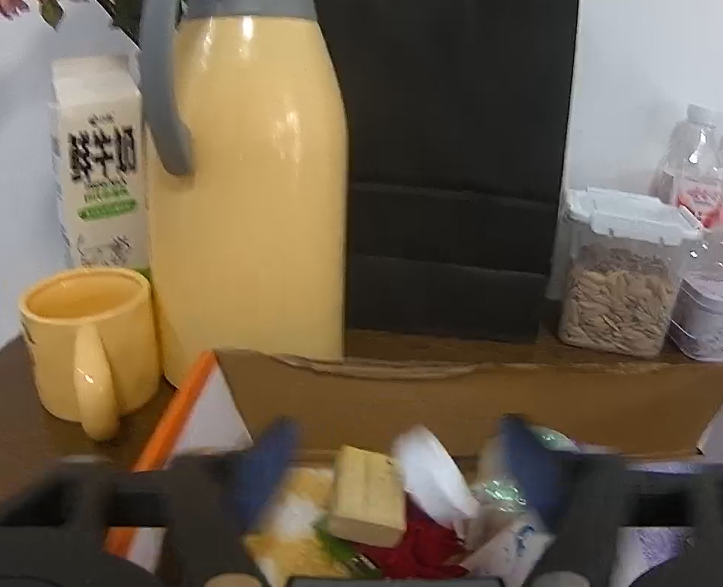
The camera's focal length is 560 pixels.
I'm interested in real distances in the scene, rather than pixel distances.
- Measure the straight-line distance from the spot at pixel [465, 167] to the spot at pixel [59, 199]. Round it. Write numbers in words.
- thirty-four centimetres
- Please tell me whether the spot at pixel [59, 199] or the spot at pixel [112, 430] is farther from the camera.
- the spot at pixel [59, 199]
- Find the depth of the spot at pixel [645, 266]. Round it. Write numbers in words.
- forty-two centimetres
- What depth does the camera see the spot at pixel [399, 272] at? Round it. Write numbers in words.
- forty-seven centimetres
